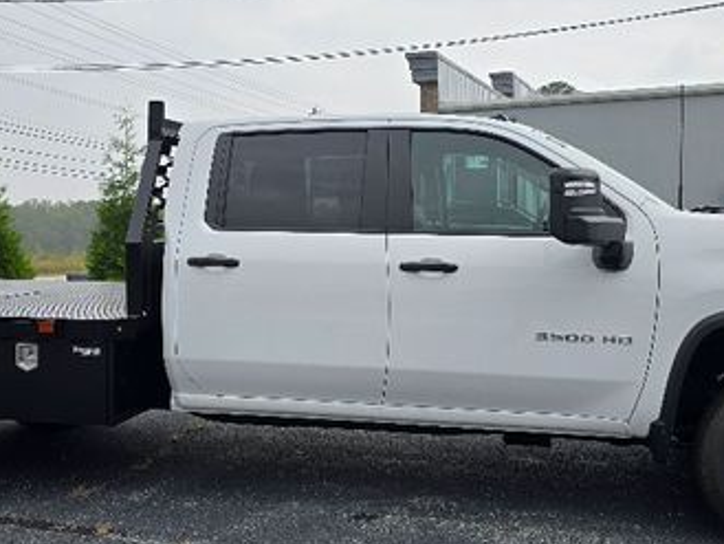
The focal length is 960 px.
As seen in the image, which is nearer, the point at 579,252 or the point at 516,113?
the point at 579,252

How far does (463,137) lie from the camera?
15.6 ft

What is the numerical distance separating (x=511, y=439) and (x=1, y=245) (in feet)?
50.7

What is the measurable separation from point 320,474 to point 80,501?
1.39 meters

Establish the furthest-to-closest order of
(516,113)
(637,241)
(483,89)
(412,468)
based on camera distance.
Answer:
(483,89), (516,113), (412,468), (637,241)

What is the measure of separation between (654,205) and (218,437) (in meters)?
3.56

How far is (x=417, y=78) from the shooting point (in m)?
21.5

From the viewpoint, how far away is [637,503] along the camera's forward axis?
5176 mm

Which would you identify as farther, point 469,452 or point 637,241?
point 469,452

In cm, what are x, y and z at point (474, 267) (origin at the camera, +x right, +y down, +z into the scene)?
(53, -2, 456)

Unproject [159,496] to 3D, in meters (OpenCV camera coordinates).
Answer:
(-1.11, 1.23, 5.23)

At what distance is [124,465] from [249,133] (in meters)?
2.29

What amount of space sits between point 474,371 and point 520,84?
22.9 metres

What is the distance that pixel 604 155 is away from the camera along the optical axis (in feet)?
64.6

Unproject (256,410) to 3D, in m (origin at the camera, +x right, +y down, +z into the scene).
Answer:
(-0.54, 0.71, 4.88)

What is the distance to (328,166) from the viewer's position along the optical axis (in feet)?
16.1

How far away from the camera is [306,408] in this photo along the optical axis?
15.9ft

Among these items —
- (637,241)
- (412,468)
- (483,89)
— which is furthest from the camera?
(483,89)

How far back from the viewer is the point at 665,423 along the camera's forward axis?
447 centimetres

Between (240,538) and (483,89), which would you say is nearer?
(240,538)

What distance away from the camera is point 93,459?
20.0ft

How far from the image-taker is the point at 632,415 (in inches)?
177

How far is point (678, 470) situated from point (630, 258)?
203 cm
